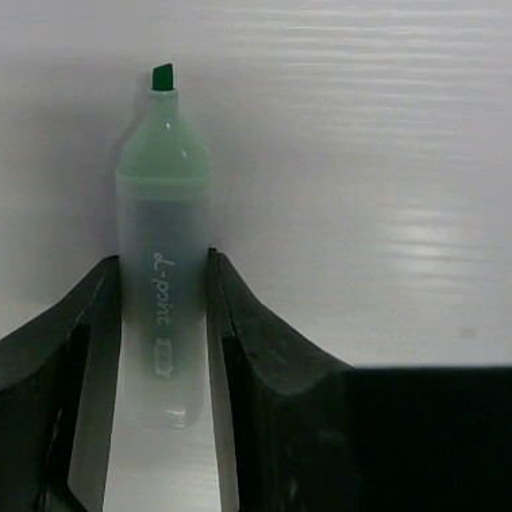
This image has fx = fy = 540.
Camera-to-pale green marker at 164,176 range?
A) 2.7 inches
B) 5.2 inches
B) 5.2 inches

